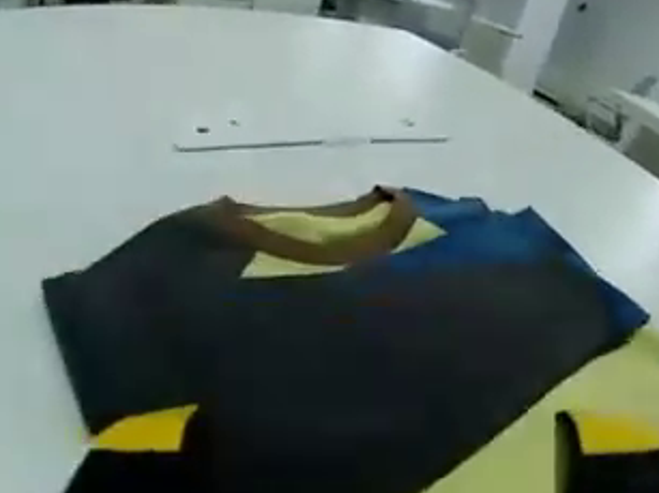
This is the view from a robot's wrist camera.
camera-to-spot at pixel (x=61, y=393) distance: 15cm
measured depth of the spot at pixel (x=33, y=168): 26cm
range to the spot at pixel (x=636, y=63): 383cm
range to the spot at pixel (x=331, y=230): 28cm
